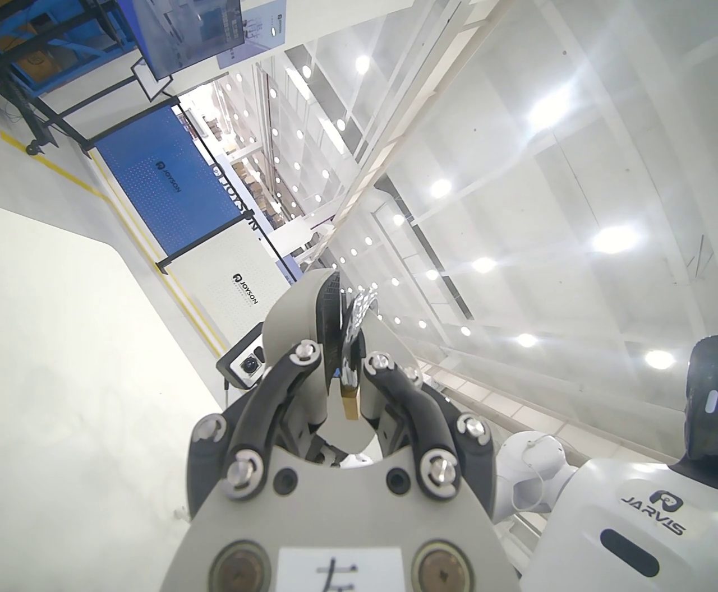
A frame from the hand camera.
The camera sees point [151, 205] at a depth of 2.75 m.
Of point [495, 109] and point [232, 230], the one in front from the camera's view is point [232, 230].
In the real scene, point [63, 138] and point [548, 354] are separated by 9.76 m, point to point.
From the viewpoint of this photo, point [262, 181] is 9.85 m away.
The depth of point [490, 18] is 3.94 m.
Comparing point [548, 354] and point [63, 138], the more distant object is point [548, 354].
The estimated distance from point [151, 205] to point [232, 230] is 0.86 m.
